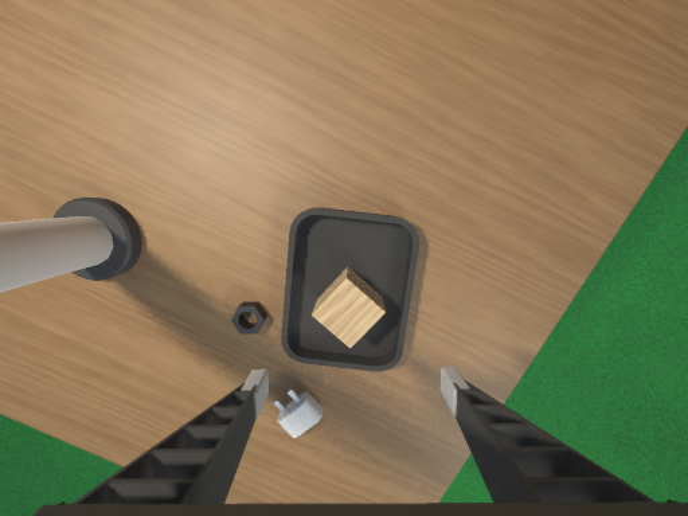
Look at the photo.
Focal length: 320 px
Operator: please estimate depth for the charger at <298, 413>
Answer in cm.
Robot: 36.3 centimeters
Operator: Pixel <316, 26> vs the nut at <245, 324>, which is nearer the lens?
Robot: pixel <316, 26>
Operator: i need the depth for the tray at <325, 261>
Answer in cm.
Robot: 35.3 centimeters
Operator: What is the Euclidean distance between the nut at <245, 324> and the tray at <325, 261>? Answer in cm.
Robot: 11.8 centimeters
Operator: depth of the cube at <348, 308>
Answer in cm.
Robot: 30.8 centimeters
